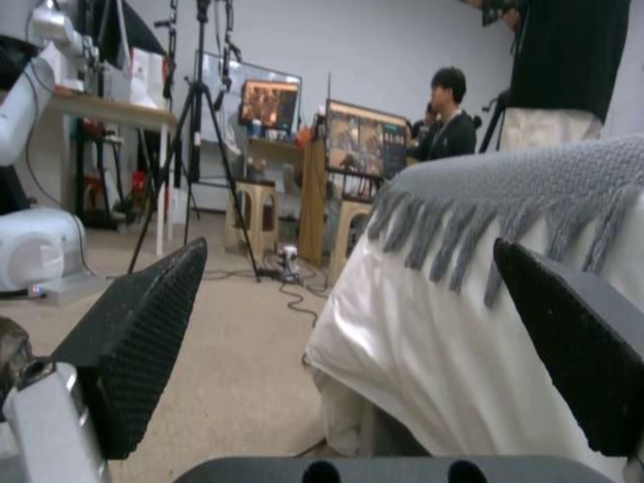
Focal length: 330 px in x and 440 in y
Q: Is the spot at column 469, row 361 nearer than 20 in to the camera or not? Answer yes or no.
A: Yes.
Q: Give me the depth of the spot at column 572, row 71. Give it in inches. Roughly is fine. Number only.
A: 40
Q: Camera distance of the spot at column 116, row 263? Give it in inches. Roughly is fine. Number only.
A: 75
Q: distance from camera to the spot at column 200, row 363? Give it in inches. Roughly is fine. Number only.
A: 42
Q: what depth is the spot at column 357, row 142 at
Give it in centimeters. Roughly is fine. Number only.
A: 213
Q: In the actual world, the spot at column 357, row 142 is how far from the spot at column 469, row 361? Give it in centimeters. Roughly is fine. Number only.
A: 187
